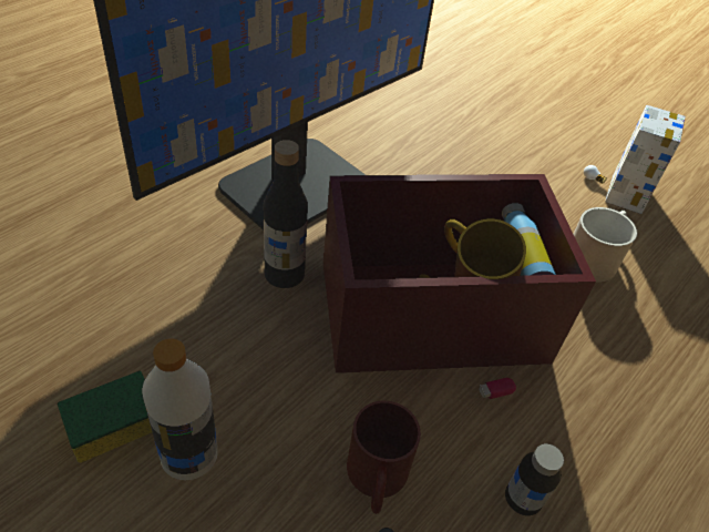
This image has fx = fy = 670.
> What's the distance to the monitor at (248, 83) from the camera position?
Around 91 centimetres.
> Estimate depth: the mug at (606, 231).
Around 106 centimetres.
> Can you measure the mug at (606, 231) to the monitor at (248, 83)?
Around 60 centimetres.
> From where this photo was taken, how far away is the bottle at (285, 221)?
Around 87 centimetres.
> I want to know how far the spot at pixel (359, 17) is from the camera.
Around 99 centimetres.
